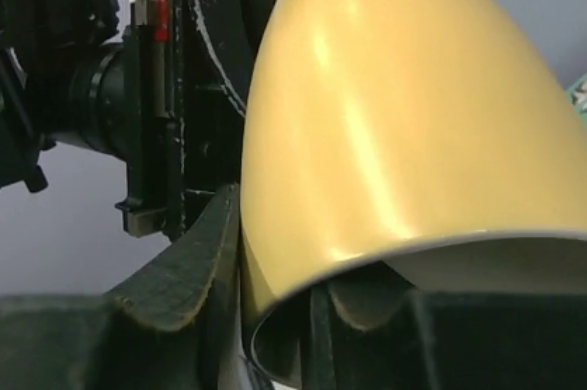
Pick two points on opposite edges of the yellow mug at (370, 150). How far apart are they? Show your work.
Real size ~ 6.7 cm
Edges: (241, 184), (568, 100)
Size in the image = sqrt((568 - 241)**2 + (184 - 100)**2) = 338 px
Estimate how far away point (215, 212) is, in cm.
12.2
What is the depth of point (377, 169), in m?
0.092
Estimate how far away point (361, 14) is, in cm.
11.4
